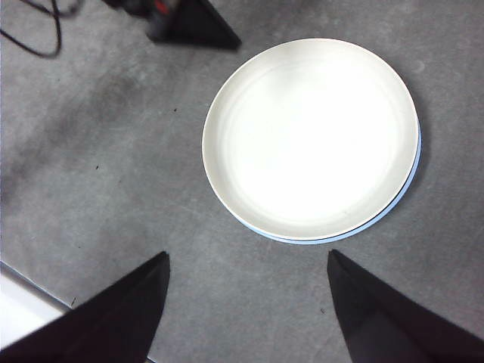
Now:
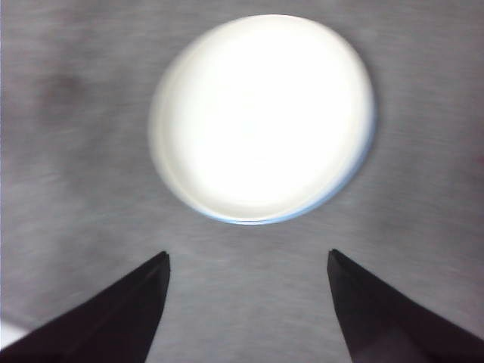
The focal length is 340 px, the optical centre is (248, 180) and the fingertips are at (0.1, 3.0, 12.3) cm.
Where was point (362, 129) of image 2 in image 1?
[408, 160]
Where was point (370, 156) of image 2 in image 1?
[414, 189]
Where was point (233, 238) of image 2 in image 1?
[265, 253]
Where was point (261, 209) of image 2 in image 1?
[297, 228]
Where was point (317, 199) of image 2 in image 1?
[357, 224]
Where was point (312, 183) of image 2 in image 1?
[353, 209]
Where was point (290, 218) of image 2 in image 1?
[326, 241]
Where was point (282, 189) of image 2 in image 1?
[321, 211]
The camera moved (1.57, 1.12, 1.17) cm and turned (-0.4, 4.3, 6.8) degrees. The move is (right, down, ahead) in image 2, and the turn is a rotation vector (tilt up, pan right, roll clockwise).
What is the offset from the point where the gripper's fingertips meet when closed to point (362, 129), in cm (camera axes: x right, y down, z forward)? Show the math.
Match in image 1: (408, 160)
Lens distortion: small
Corrected for the turn = (408, 160) rotated by (0.4, -4.3, -6.8) degrees = (375, 142)
Shift in x = 375 − 362 = 13 px
Pixels from centre = 375 − 248 = 127 px
Depth = (focal length × move right − pixels from centre × move ahead) / shift = (340 × 1.57 − 127 × 1.17) / 13 = (533.8 − 148.59) / 13 = 385.21 / 13 = 29.6 cm
Right of the camera = (x − centre x) × depth / focal length = (362 − 248) × 29.6 / 340 = 9.9 cm
Down from the camera = (y − centre y) × depth / focal length = (129 − 180) × 29.6 / 340 = -4.4 cm
From the fingertips = (right, down, depth) − fingertips = (9.9, -4.4, 29.6) − (0.1, 3.0, 12.3) = (9.8, -7.4, 17.3) cm
Between the fingers? no
